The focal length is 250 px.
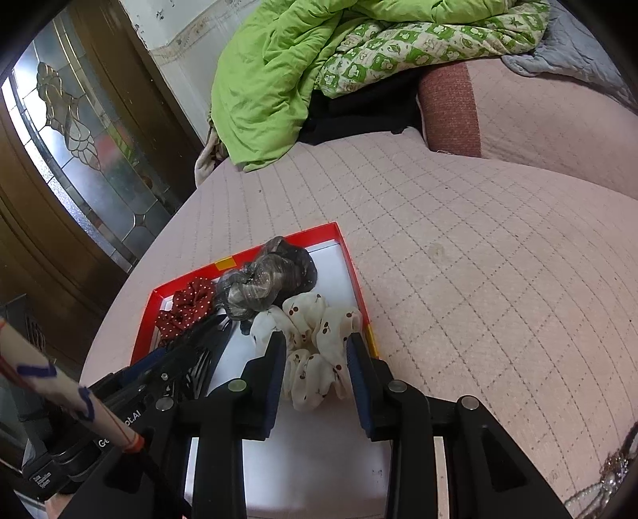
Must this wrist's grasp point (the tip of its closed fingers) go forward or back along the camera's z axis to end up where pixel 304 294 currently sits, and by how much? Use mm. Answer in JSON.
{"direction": "forward", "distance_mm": 58}

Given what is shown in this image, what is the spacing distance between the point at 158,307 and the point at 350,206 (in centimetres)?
29.3

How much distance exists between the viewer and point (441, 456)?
11.2cm

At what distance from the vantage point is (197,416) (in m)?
0.062

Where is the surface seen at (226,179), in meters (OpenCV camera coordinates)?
(-0.196, -0.212, 0.488)

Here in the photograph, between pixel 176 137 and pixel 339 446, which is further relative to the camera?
pixel 176 137

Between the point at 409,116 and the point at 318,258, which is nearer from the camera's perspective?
the point at 318,258

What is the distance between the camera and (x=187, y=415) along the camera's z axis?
63 millimetres

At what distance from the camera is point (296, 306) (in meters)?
0.181

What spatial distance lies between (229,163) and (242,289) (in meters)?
0.496

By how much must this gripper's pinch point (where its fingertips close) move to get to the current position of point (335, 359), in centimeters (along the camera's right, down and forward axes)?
(1.1, 1.5, 1.4)

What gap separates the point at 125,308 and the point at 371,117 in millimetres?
596

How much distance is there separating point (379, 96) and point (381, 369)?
0.472 m

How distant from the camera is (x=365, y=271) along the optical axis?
23.5cm

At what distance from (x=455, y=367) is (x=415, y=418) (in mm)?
119

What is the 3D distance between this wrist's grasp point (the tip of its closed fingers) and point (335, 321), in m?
0.028

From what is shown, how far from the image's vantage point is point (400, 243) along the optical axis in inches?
9.54

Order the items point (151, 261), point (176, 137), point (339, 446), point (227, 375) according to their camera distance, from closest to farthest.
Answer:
point (339, 446)
point (227, 375)
point (151, 261)
point (176, 137)

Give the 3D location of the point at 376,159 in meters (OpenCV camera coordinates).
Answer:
(0.098, -0.183, 0.350)

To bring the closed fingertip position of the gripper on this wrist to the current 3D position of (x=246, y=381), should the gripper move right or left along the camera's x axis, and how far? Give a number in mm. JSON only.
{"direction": "left", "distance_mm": 27}

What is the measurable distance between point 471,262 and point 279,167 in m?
0.369

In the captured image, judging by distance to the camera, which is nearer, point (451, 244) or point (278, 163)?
point (451, 244)

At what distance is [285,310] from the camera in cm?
18.1

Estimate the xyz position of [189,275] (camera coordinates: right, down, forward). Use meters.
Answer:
(-0.157, 0.000, 0.278)

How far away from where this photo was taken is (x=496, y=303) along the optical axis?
0.168m

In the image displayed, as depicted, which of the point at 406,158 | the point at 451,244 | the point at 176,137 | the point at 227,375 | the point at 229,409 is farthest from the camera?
the point at 176,137

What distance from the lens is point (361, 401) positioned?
0.083 m
